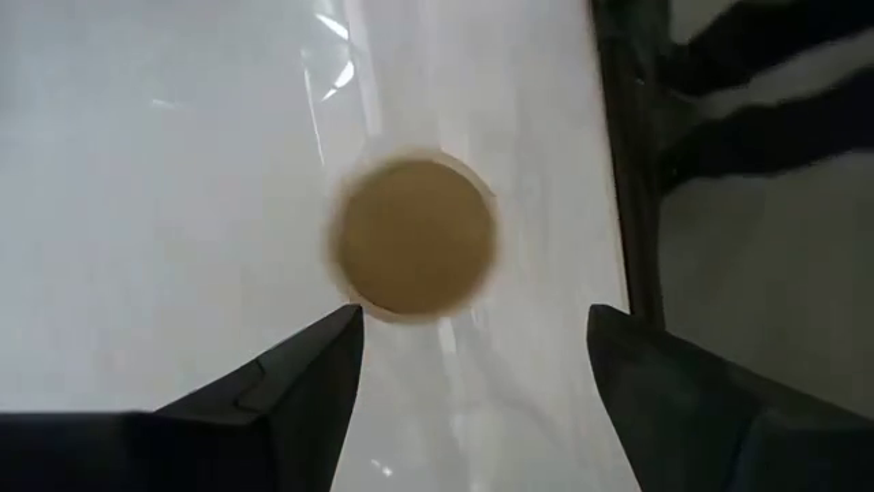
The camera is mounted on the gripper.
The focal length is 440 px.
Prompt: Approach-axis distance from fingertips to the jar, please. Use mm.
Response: approximately 43 mm

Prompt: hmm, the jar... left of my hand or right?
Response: left

